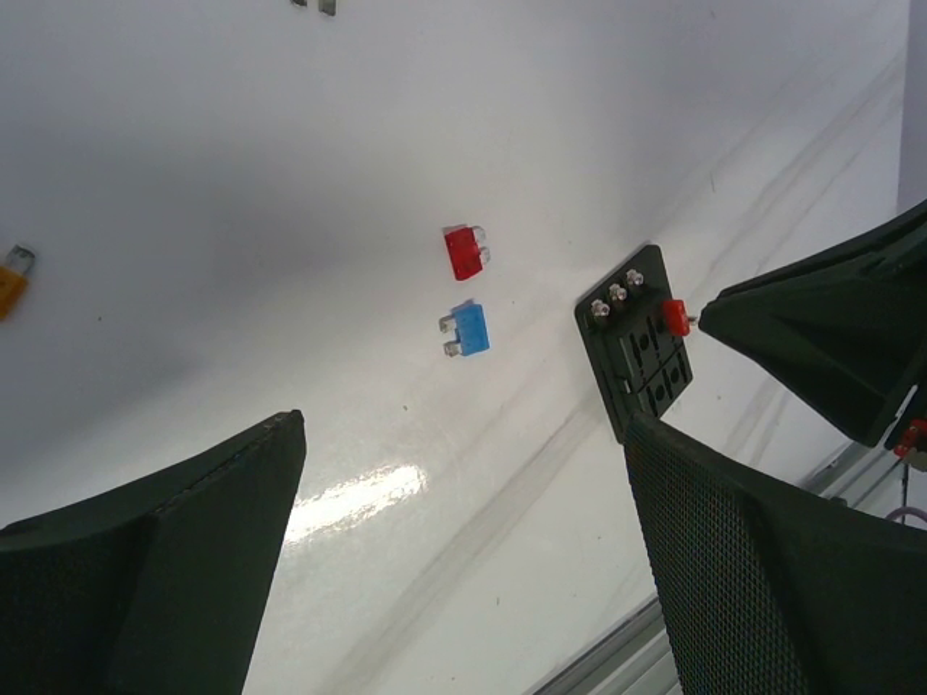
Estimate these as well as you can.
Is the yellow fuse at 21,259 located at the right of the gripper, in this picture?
no
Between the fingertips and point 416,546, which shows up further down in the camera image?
point 416,546
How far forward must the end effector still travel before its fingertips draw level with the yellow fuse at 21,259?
approx. 2.4 cm
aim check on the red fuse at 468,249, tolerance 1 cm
no
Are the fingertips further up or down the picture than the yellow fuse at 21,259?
down
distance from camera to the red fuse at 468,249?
approx. 22.1 cm
